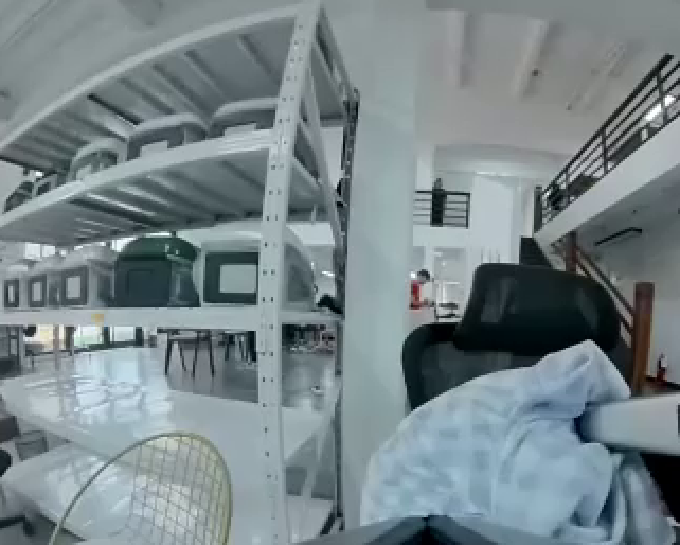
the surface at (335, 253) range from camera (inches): 48.3
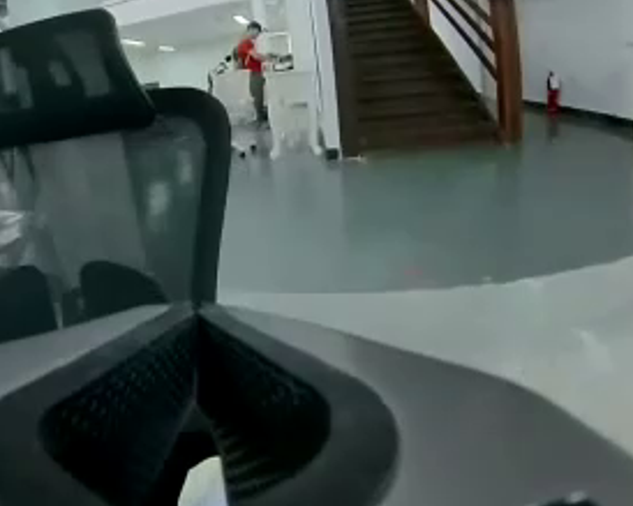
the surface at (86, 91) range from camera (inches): 12.7
